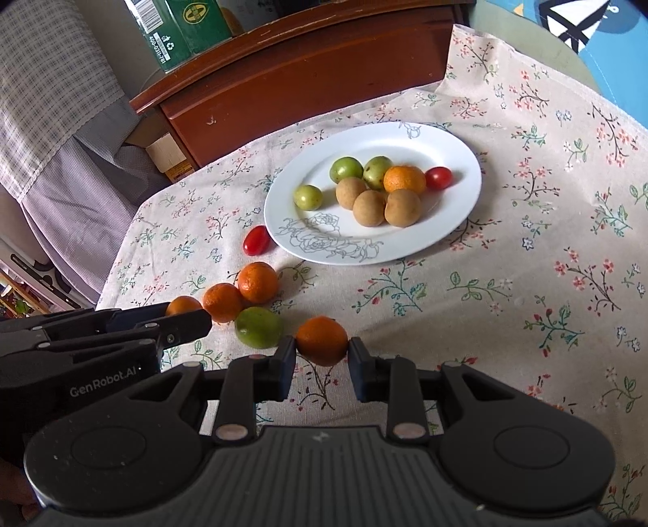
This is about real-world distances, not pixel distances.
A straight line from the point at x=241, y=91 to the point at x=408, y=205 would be 296 mm long.
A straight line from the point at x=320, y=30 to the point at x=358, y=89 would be 102 mm long.
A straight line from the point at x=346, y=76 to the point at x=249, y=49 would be 134 mm long.
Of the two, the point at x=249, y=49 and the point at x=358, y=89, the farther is the point at x=358, y=89.
